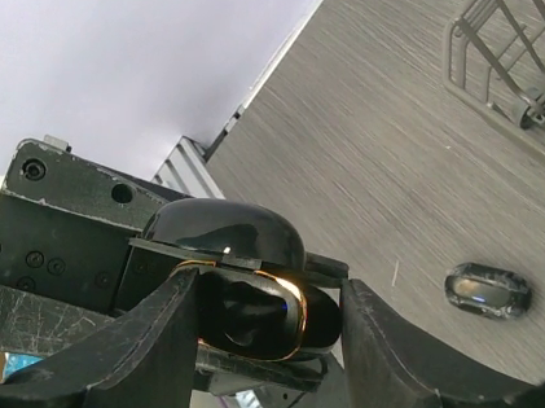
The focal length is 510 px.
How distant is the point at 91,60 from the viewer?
0.612 m

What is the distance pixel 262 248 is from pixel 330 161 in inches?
16.71

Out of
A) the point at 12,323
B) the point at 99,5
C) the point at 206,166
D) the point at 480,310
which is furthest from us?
the point at 206,166

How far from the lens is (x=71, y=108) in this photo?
2.094ft

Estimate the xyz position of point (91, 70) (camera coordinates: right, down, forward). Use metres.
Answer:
(-0.219, -0.160, 0.620)

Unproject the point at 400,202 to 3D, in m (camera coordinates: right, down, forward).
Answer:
(0.120, -0.001, 0.475)

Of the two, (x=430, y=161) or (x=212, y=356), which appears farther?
(x=430, y=161)

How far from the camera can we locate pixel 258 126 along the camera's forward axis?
637 mm

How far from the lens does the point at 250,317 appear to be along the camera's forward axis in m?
0.138

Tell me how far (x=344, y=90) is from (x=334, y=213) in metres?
0.138

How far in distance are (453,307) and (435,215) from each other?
0.271 ft

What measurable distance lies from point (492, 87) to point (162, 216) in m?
0.391

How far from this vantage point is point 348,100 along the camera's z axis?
1.805ft

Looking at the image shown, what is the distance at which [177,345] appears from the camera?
4.47 inches

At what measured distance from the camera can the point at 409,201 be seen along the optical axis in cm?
46.9

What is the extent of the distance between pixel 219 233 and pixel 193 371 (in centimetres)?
3.7

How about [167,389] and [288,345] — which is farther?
[288,345]

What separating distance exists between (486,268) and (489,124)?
120 millimetres

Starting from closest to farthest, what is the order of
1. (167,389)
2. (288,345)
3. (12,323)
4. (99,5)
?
(167,389) → (288,345) → (12,323) → (99,5)

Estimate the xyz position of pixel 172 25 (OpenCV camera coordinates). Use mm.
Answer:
(-122, -218, 631)

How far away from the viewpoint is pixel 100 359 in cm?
8.2

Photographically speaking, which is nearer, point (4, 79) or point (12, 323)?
point (12, 323)

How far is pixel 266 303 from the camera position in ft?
0.449
